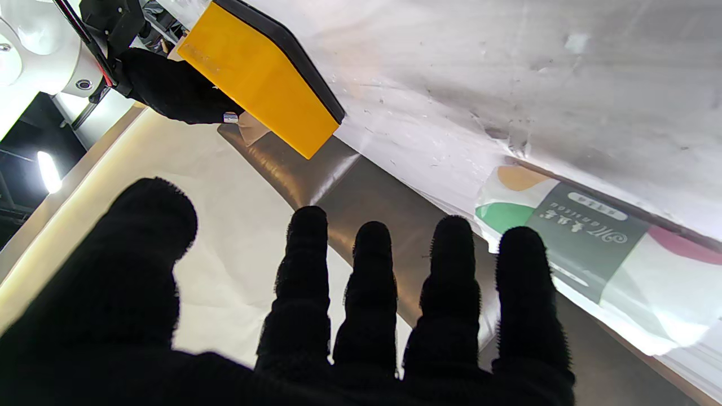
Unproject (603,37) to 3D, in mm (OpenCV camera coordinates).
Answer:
(70, -48, 86)

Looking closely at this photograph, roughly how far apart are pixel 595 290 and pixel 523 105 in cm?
9.5

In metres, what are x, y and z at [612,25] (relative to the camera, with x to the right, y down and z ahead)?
(0.069, -0.049, 0.081)

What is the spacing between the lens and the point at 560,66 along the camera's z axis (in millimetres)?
105

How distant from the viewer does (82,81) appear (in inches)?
11.45

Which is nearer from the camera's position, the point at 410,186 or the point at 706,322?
the point at 706,322

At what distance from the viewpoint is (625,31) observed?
80 mm

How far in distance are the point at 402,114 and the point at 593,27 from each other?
17.2 cm

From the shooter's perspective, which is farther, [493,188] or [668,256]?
[493,188]

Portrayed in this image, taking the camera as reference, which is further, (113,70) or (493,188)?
(113,70)

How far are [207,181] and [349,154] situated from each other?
36.6cm

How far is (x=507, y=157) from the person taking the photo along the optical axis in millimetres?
191

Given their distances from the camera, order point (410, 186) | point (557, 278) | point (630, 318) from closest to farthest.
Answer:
point (630, 318) → point (557, 278) → point (410, 186)

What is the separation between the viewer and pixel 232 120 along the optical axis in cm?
41.9

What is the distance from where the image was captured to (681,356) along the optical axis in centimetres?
29.9

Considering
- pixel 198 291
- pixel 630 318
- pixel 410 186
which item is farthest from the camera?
pixel 198 291

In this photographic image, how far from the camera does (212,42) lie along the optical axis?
277mm

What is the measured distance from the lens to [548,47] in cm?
10.2

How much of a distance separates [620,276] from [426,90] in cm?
13.8

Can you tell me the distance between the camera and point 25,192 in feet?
8.762

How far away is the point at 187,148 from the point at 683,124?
915 mm

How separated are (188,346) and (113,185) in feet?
1.741

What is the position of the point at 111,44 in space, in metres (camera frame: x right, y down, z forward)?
(-0.235, -0.157, 0.291)
